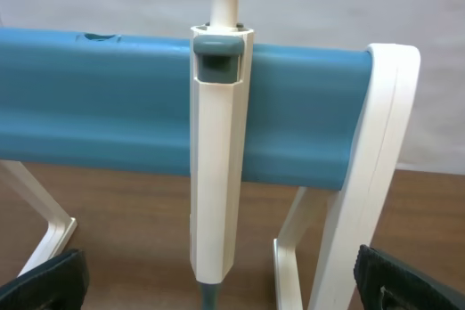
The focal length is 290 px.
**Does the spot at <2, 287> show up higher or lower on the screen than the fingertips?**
Lower.

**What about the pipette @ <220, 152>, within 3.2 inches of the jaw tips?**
Yes.

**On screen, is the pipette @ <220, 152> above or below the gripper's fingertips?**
Above.

